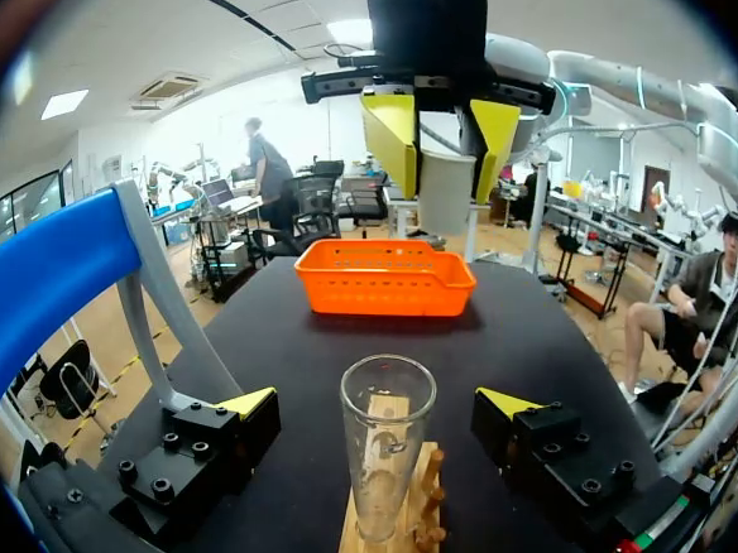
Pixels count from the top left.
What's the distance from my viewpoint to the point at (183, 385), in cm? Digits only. 29.2
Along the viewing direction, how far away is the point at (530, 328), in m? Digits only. 0.397
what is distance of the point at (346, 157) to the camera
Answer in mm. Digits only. 4760
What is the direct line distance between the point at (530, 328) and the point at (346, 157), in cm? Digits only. 501.6
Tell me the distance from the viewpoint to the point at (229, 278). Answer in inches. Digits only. 87.8
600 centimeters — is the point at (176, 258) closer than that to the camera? Yes.
